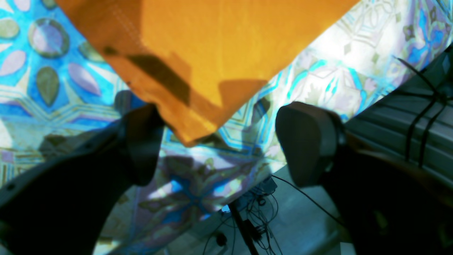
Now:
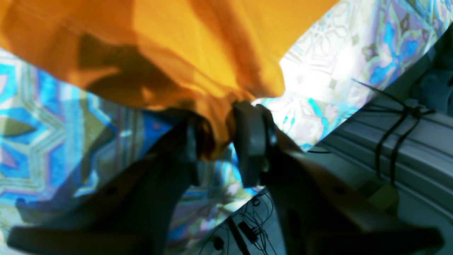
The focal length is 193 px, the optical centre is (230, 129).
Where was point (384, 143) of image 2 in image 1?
[417, 125]
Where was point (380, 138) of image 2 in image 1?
[413, 120]
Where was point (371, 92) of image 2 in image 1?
[408, 71]
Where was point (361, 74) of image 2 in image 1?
[401, 52]
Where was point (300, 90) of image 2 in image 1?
[346, 60]
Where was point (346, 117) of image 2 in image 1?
[382, 94]
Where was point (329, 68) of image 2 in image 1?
[373, 41]
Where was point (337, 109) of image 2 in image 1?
[376, 84]
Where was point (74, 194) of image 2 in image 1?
hidden
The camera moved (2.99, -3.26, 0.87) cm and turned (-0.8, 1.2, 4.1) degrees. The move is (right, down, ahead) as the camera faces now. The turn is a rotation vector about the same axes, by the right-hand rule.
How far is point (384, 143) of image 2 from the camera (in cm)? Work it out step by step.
Match in image 1: (417, 125)
Lens distortion: small
Corrected for the turn = (417, 125) rotated by (0.8, -1.2, -4.1) degrees = (409, 109)
Shift in y = 109 − 143 = -34 px
Pixels from centre = 109 − 129 = -20 px
Depth = (focal length × move down − pixels from centre × move ahead) ÷ shift = (193 × (-3.26) − (-20) × 0.87) ÷ (-34) = (-629.18 − (-17.4)) ÷ (-34) = -611.78 ÷ (-34) = 18.0 cm
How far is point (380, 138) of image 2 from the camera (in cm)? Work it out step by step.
Match in image 1: (413, 120)
Lens distortion: small
Corrected for the turn = (413, 120) rotated by (0.8, -1.2, -4.1) degrees = (405, 105)
Shift in y = 105 − 138 = -33 px
Pixels from centre = 105 − 129 = -24 px
Depth = (focal length × move down − pixels from centre × move ahead) ÷ shift = (193 × (-3.26) − (-24) × 0.87) ÷ (-33) = (-629.18 − (-20.88)) ÷ (-33) = -608.3 ÷ (-33) = 18.4 cm
